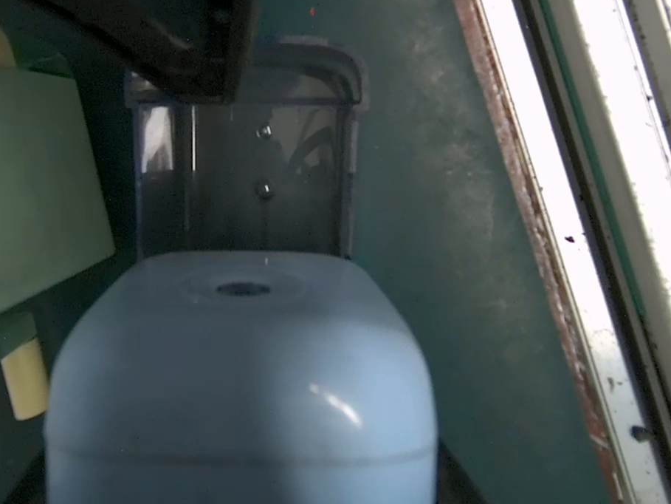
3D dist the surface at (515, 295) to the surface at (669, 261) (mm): 37
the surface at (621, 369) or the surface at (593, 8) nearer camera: surface at (593, 8)
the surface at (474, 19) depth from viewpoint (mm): 128
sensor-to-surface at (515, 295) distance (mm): 140
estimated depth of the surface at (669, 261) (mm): 139
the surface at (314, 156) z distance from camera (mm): 134
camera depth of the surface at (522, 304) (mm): 140
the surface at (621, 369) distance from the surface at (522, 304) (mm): 40
